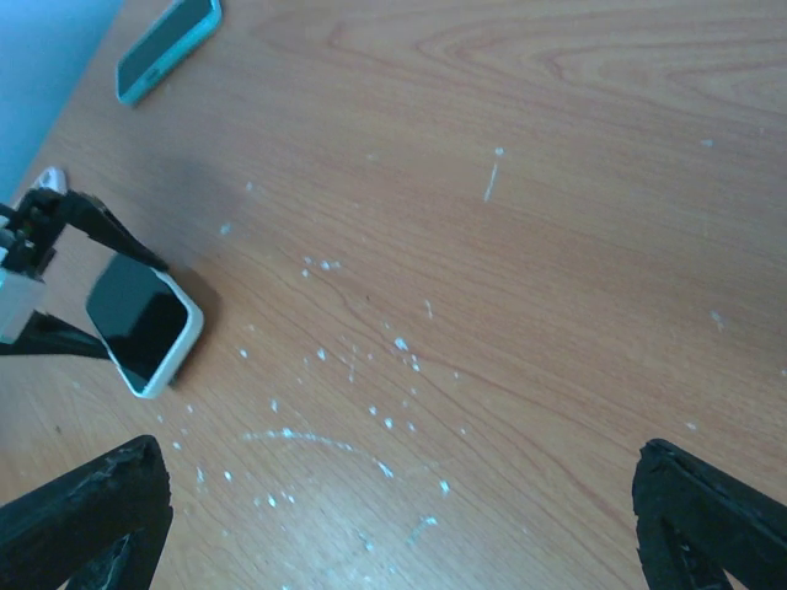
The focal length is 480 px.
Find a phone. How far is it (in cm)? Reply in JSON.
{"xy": [145, 320], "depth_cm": 37.2}
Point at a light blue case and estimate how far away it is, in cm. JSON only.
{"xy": [189, 42], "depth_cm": 48.3}
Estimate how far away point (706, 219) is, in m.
0.215
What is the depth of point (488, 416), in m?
0.238
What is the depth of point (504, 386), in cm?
23.9
